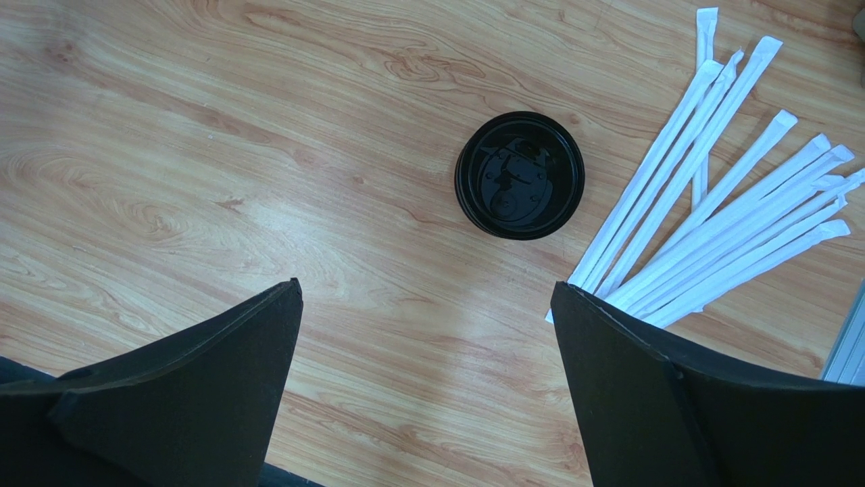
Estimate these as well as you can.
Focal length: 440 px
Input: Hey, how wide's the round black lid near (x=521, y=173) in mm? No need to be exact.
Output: Approximately 95 millimeters
